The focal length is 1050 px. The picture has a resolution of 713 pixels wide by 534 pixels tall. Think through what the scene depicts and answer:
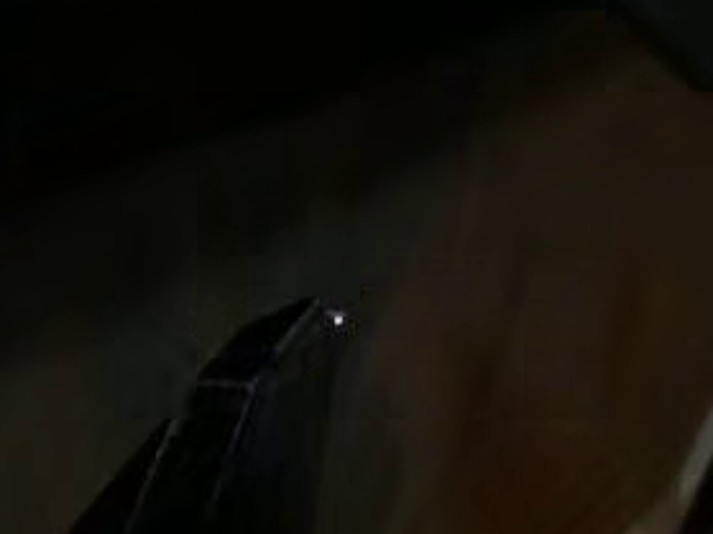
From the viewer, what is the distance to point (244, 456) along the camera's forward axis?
87mm

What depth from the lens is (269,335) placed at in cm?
10.4

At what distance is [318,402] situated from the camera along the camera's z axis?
11.2 cm

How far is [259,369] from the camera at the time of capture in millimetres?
96
